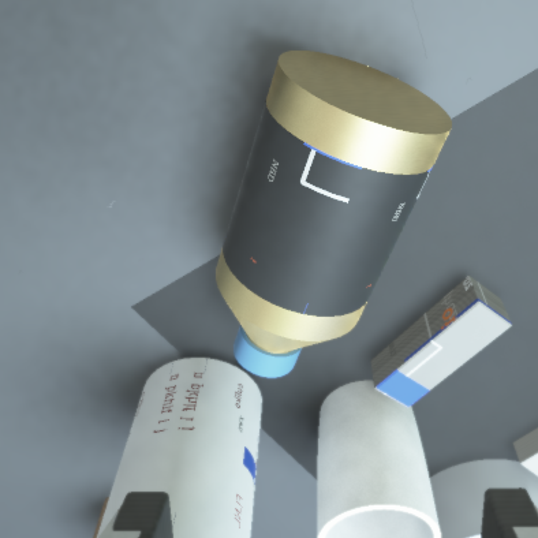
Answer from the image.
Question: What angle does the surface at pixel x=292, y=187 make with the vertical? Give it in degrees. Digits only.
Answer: 58

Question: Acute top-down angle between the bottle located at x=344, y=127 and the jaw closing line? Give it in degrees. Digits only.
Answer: 71

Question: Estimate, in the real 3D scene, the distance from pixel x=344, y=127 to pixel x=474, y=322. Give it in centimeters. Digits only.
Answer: 13.9

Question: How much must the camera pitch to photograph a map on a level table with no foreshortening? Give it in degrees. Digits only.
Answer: 35

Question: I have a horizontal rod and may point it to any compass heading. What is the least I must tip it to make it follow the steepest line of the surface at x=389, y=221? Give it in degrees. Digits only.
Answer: 39

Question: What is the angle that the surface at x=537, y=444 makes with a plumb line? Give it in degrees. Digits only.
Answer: 1

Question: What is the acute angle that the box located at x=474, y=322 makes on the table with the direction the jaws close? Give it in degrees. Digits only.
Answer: 50

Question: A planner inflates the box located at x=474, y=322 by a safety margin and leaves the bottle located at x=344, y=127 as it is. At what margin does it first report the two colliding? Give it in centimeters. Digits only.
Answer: 4.9

